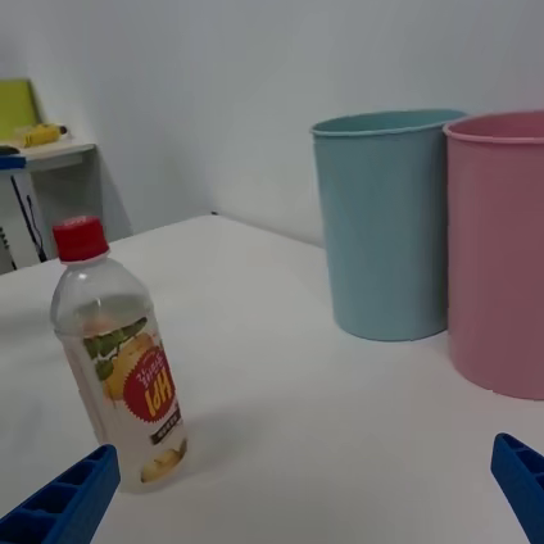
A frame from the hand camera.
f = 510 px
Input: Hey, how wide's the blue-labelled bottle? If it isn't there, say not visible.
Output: not visible
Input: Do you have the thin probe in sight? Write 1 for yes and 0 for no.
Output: 0
